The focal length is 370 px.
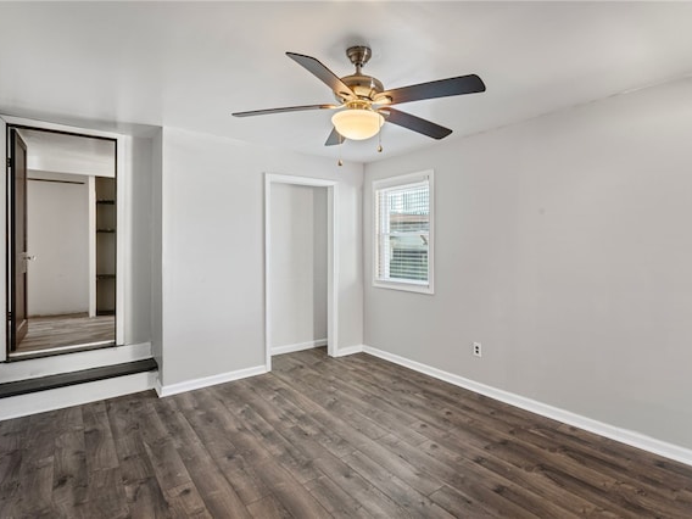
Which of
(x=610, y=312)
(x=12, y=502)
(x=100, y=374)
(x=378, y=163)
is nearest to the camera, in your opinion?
(x=12, y=502)

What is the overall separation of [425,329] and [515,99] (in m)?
2.43

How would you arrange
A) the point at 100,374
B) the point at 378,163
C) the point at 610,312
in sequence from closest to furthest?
the point at 610,312
the point at 100,374
the point at 378,163

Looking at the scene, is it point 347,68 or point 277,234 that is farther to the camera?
point 277,234

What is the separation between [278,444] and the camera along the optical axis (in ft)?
8.81

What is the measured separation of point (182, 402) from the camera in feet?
11.1

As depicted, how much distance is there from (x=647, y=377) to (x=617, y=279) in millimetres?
688

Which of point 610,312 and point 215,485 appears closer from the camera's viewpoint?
point 215,485

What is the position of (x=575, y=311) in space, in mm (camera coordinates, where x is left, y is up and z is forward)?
(-1804, -406, 2889)

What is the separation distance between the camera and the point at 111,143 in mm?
3765

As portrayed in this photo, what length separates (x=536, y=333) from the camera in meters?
3.14

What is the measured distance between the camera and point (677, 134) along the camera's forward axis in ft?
7.82

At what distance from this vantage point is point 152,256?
12.7 ft

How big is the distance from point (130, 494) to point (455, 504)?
183 cm

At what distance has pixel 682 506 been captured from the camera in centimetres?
198

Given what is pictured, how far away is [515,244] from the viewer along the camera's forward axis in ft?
10.8

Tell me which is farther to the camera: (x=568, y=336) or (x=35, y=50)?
(x=568, y=336)

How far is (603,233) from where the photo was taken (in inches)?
107

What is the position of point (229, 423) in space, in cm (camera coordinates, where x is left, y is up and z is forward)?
(93, -131, 300)

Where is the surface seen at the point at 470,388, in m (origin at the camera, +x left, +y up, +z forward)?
(-1.23, -1.26, 3.63)

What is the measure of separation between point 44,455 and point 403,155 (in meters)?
4.13

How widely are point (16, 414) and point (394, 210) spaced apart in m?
4.13

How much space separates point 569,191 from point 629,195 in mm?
399
